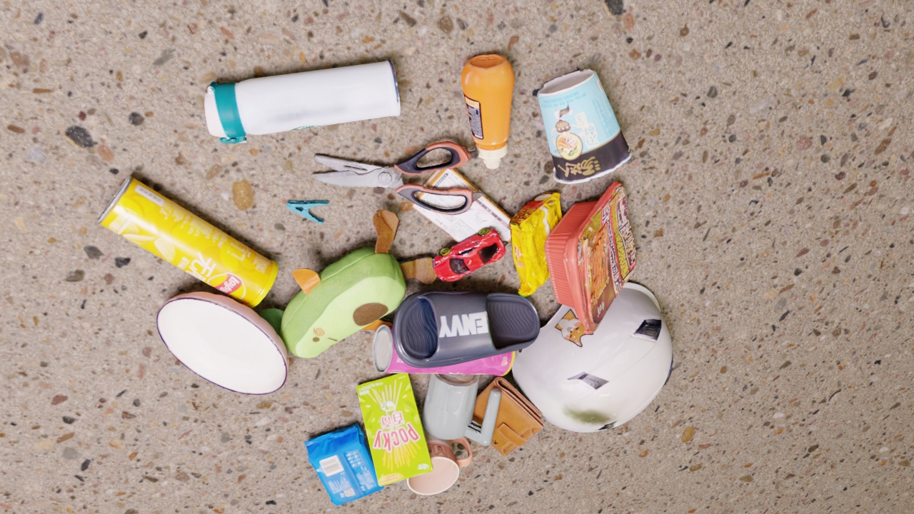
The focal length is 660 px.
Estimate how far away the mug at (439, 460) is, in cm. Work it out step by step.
Edges: (457, 438), (427, 495)
Real size ≈ 10.6 cm
Apparent size = √((457 − 427)² + (495 − 438)²) = 64 px
Distance from the camera = focal length × real size / apparent size = 660 × 10.6 / 64 = 109.3 cm
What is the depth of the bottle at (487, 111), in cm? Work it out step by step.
Edges: (487, 54), (487, 168)
Real size ≈ 14.7 cm
Apparent size = 168 − 54 = 114 px
Distance from the camera = focal length × real size / apparent size = 660 × 14.7 / 114 = 85.1 cm
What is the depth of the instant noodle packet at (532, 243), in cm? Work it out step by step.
Edges: (546, 191), (524, 296)
Real size ≈ 15.4 cm
Apparent size = √((546 − 524)² + (296 − 191)²) = 107 px
Distance from the camera = focal length × real size / apparent size = 660 × 15.4 / 107 = 95.0 cm
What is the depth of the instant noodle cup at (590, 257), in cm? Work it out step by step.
Edges: (616, 180), (589, 334)
Real size ≈ 22.3 cm
Apparent size = √((616 − 589)² + (334 − 180)²) = 156 px
Distance from the camera = focal length × real size / apparent size = 660 × 22.3 / 156 = 94.3 cm
